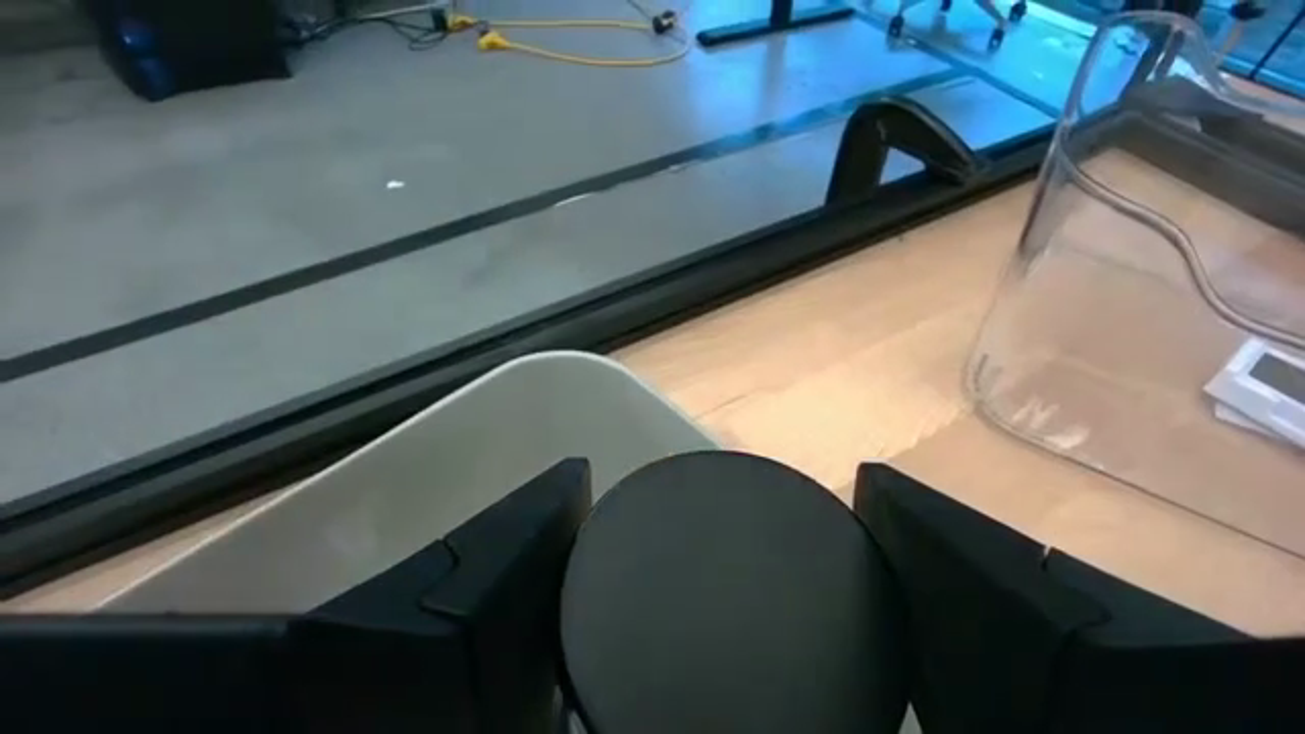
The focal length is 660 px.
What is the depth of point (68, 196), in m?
1.75
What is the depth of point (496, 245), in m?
1.70
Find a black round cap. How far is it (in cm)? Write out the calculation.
Pixel: (712, 610)
Edges: (561, 592), (896, 592)
Apparent span = 896 - 561 = 335 px
Actual span ~ 4.1 cm
Depth = focal length * actual span / apparent span = 660 * 4.1 / 335 = 8.1 cm
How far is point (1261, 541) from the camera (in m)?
0.23
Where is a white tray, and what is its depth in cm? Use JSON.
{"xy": [510, 408], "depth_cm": 16.1}
